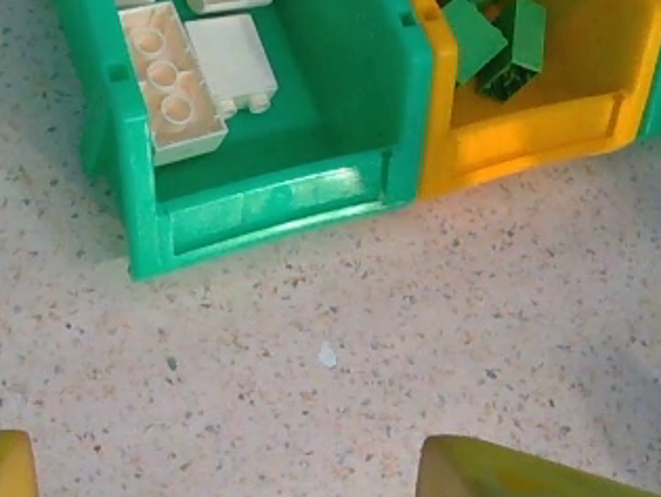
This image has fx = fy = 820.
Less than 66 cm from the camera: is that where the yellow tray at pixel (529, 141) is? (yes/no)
Yes.
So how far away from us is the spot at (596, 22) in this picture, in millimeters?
About 374 mm.
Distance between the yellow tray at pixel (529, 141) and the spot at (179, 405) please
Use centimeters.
I'd say 18.1 cm.
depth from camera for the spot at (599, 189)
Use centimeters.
About 41.5 cm from the camera.
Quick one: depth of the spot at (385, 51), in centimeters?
It's 30.6 cm away.
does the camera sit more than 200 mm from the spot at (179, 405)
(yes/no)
Yes.
